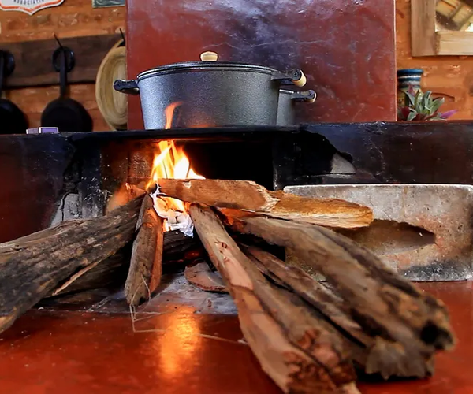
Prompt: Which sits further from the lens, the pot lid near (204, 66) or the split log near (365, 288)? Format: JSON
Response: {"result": "pot lid"}

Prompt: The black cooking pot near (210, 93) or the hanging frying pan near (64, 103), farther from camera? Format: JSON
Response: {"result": "hanging frying pan"}

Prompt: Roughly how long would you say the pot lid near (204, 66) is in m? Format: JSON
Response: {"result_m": 0.28}

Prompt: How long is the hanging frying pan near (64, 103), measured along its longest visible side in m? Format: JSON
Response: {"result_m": 0.32}

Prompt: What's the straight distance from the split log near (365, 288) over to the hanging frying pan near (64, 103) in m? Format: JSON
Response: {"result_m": 2.05}

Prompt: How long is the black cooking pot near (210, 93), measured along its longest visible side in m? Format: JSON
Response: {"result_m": 0.39}

